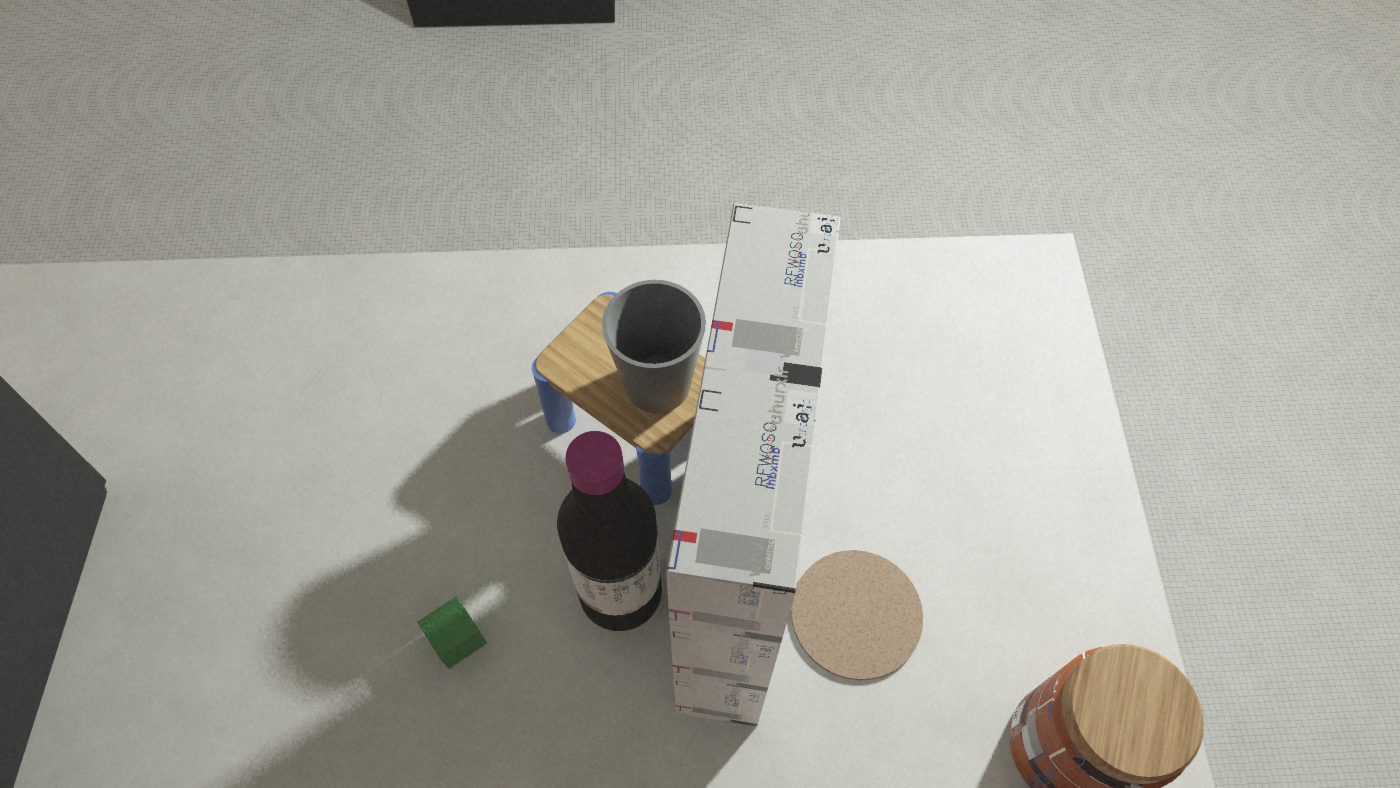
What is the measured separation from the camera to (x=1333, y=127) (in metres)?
1.904

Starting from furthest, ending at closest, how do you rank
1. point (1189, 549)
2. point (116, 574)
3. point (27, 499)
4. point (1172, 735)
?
1. point (1189, 549)
2. point (116, 574)
3. point (27, 499)
4. point (1172, 735)

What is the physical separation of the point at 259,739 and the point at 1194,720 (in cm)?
59.0

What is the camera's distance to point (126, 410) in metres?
0.821

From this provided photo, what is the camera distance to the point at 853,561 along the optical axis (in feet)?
2.501

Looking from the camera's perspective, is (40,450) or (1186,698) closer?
(1186,698)

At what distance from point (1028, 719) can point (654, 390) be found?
1.041 feet

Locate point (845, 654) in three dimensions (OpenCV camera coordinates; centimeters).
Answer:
(10.1, 18.2, 73.0)

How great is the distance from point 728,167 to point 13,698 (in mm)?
1405

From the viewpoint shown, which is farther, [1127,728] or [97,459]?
[97,459]

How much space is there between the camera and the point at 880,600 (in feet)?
2.457

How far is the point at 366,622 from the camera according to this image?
0.743 m

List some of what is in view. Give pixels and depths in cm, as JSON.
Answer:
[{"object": "cup", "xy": [655, 338], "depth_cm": 72.7}, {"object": "cube", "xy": [452, 632], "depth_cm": 70.9}]

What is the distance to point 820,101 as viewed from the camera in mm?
1925

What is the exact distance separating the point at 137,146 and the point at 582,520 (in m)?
1.657

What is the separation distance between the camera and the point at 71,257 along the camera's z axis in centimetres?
175.1

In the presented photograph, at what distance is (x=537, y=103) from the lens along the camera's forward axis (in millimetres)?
1918

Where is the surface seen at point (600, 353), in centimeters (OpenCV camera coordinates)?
(-7.1, -2.9, 74.9)
